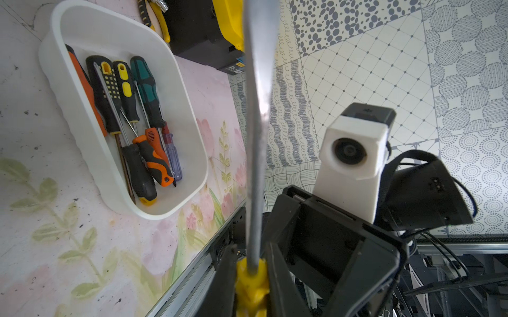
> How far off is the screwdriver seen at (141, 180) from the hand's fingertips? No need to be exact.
0.22 m
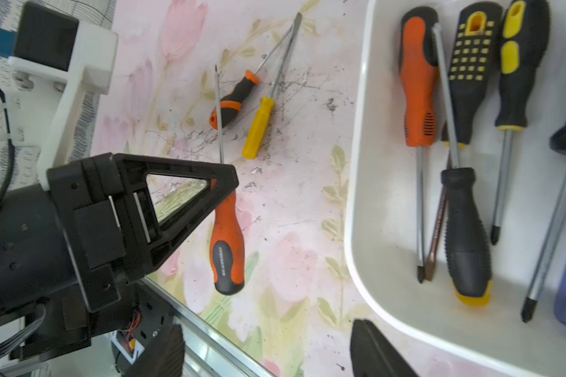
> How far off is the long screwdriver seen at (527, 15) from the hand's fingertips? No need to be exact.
0.24 m
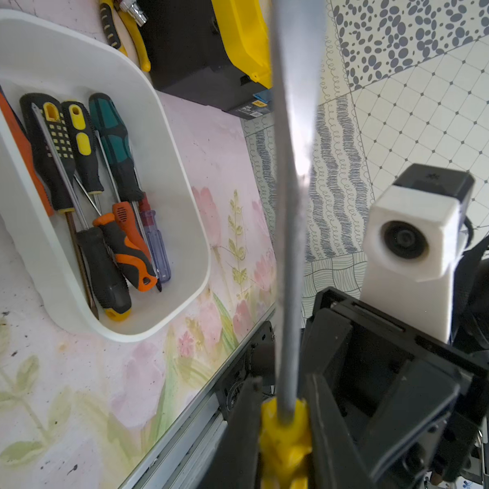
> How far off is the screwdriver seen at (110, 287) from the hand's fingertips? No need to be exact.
0.23 m
